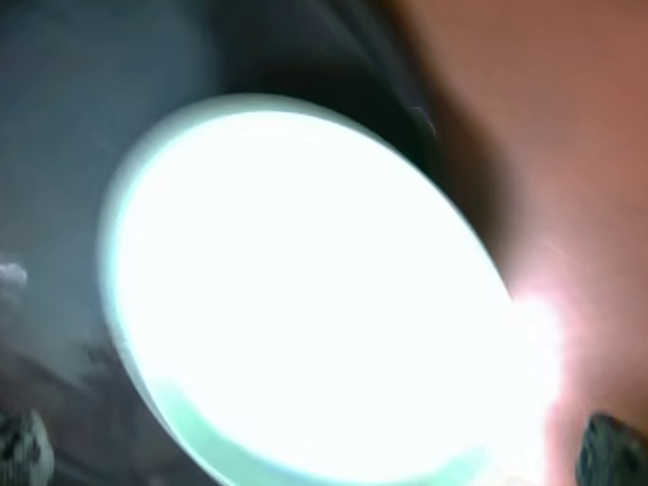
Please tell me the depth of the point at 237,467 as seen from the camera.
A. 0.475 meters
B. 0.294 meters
B.
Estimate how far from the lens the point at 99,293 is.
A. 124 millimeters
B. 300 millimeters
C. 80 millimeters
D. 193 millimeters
B.
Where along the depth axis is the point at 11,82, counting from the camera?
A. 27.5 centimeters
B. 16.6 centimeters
A.
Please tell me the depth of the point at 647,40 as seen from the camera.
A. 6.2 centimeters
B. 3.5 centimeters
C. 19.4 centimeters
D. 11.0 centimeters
C.
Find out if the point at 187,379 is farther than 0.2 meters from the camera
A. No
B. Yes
B.
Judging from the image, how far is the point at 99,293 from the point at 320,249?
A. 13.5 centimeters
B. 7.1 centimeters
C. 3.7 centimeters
A.
